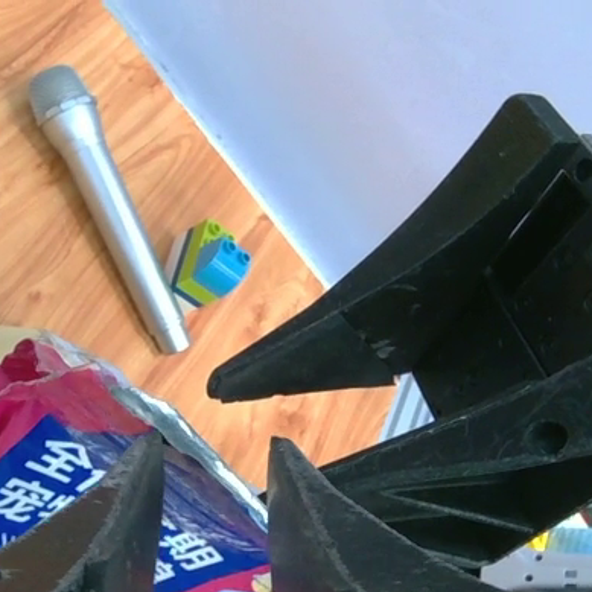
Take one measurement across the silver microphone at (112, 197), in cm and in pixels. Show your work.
True size: about 23.0 cm
Edges: (45, 70), (189, 343)
Size in pixels = sqrt((189 - 45)^2 + (343 - 70)^2) = 309 px
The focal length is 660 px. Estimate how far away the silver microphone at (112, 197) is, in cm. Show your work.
Distance = focal length * true size / size in pixels = 660 * 23.0 / 309 = 49.1 cm
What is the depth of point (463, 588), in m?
0.070
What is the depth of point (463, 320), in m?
0.207
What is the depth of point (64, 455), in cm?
22.2
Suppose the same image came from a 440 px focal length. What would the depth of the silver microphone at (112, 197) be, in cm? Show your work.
Distance = focal length * true size / size in pixels = 440 * 23.0 / 309 = 32.8 cm
